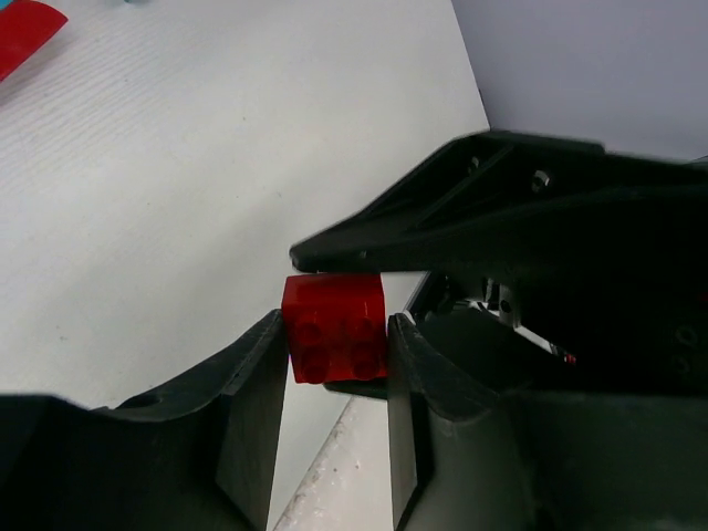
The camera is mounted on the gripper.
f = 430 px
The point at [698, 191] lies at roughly 9.2 cm from the camera.
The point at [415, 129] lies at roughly 52.2 cm from the camera.
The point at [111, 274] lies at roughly 27.7 cm from the camera.
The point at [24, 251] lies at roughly 24.2 cm from the camera.
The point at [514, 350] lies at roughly 15.3 cm from the camera.
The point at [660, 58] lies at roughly 54.1 cm from the camera.
